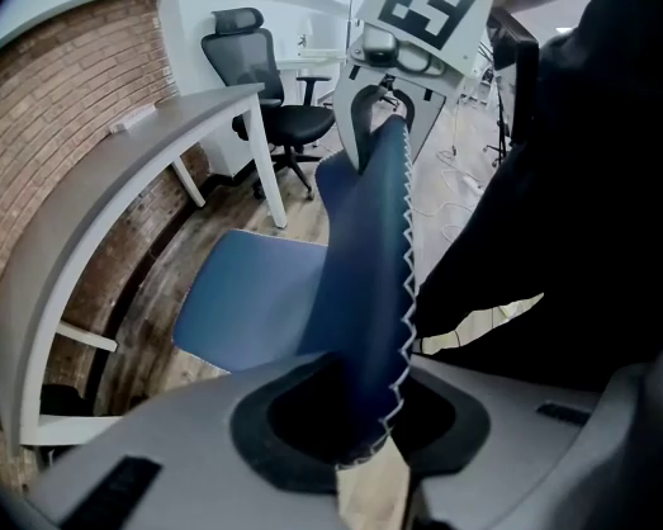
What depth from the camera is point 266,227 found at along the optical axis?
1098mm

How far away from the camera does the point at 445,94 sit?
0.111 m

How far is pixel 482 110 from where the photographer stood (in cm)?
272.9

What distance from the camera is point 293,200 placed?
3.923 feet

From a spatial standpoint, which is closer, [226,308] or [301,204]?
[226,308]

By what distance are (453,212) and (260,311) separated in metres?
1.317

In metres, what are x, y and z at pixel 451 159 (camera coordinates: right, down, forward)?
(1.161, -1.049, 1.499)

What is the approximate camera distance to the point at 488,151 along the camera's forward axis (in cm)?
167.5

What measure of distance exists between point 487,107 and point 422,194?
500.9 cm

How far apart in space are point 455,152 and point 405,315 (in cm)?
228.4

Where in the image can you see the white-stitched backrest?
[373,242]

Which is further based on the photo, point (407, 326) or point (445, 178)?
point (445, 178)

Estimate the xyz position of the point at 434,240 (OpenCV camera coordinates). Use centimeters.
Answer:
(61.1, -14.8, 103.4)

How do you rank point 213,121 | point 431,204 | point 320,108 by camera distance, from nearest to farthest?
point 213,121, point 320,108, point 431,204

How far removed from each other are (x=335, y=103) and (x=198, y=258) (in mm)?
1168

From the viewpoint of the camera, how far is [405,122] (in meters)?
0.148

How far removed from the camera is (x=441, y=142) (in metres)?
1.665

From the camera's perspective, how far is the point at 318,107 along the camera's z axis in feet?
3.358
